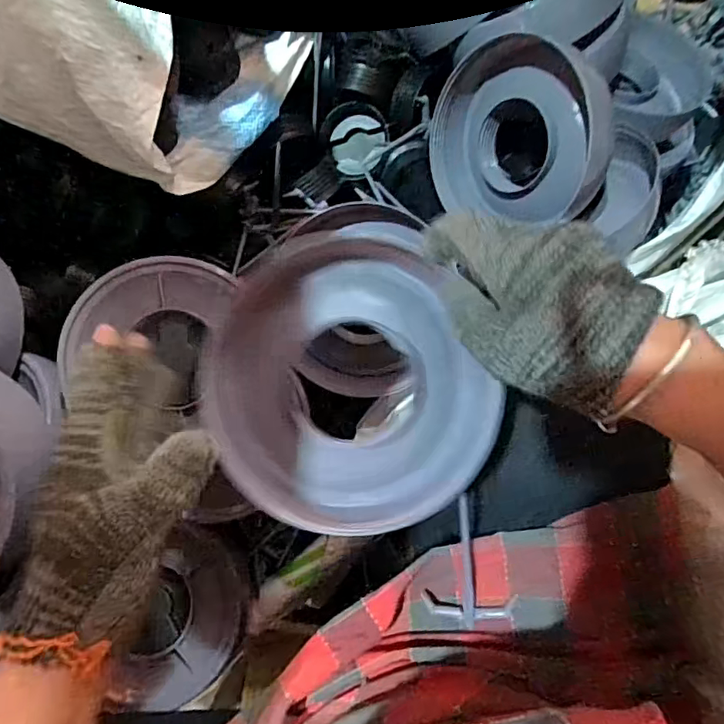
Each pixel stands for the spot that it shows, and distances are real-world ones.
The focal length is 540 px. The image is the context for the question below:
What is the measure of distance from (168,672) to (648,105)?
2.201ft

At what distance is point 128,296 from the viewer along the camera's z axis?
393mm

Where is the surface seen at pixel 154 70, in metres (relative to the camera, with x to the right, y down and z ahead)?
(-0.158, -0.222, 0.414)

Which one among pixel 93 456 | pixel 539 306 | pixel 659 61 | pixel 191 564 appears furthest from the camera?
pixel 659 61

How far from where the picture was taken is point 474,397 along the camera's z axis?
0.317 meters

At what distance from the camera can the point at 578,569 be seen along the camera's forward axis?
0.373m

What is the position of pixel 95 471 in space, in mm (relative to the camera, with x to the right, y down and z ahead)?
(-125, 51, 255)

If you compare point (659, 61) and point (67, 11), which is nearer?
point (67, 11)

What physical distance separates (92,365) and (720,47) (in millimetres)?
707

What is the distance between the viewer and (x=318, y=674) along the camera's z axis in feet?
1.157

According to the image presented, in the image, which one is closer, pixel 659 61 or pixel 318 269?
pixel 318 269

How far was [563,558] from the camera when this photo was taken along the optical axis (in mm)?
374

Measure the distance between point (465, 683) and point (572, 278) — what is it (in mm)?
293

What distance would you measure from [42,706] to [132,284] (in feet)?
0.856

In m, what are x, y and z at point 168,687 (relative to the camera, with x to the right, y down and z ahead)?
(-0.152, 0.256, 0.428)

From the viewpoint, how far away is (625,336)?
0.232 m

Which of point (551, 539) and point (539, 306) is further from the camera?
point (551, 539)

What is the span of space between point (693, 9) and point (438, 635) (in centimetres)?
70.3

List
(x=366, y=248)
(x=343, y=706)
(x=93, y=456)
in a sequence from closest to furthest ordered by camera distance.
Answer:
(x=93, y=456)
(x=366, y=248)
(x=343, y=706)

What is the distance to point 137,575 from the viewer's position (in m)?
0.237

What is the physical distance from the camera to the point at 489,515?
41.9cm

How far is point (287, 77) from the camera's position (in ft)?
1.702

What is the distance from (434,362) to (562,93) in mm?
258
